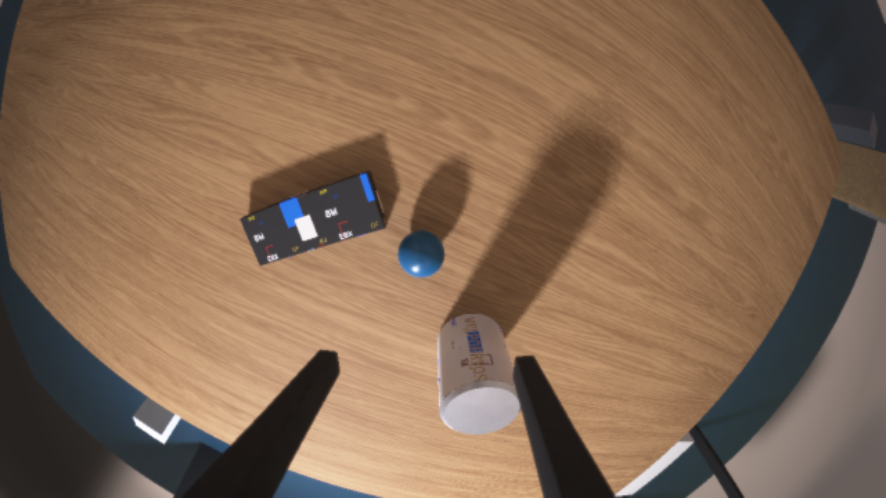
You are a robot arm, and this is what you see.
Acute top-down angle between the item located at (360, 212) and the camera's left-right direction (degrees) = 15
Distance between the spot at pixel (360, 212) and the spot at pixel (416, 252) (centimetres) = 6
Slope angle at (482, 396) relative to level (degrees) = 0
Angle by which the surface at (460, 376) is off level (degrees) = 90
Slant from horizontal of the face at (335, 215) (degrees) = 0
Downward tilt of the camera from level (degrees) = 68
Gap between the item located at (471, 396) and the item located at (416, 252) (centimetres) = 7
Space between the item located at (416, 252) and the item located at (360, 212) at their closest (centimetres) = 2
